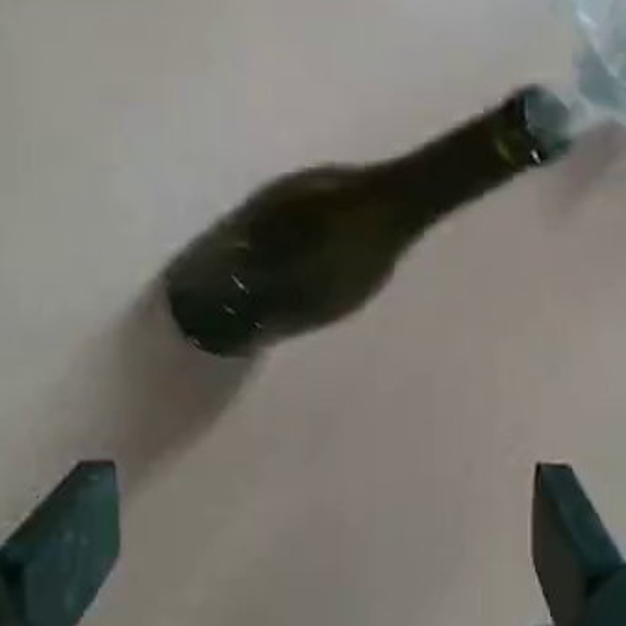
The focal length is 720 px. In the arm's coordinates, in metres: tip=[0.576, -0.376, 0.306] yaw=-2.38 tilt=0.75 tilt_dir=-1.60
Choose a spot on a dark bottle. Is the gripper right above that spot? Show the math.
Dark bottle: at (317, 239)
Going straight down, the gripper lands at: (55, 501)
Gap right in the image ~ 0.067 m
Gap up in the image ~ 0.113 m
Image right, in the arm's axes = (cos(yaw), sin(yaw)) = (cos(-2.38), sin(-2.38)) = (-0.724, -0.690)
Image up, in the arm's axes = (-sin(yaw), cos(yaw)) = (0.690, -0.724)
Move = gap right * image right + gap up * image up = 0.067 * (-0.724, -0.690) + 0.113 * (0.690, -0.724) = (0.029, -0.128) m
Goal = tip + move = (0.576, -0.376) + (0.029, -0.128) = (0.605, -0.504) m
Distance to move = sqrt(0.029**2 + (-0.128)**2) = 0.131 m
Lined up (within 0.02 m)? 0.131 >= 0.02, so no
